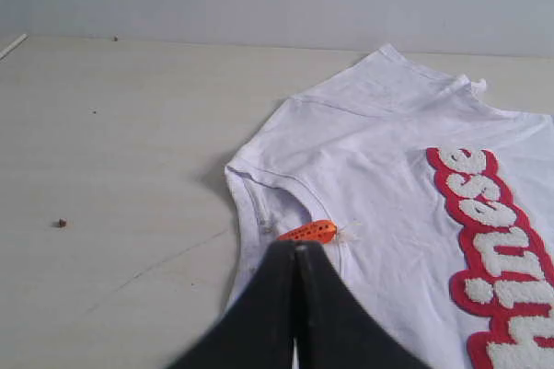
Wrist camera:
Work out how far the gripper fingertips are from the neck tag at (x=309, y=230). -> 0.226 m
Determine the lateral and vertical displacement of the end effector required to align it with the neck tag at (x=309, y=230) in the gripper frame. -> 0.011 m right, 0.104 m down
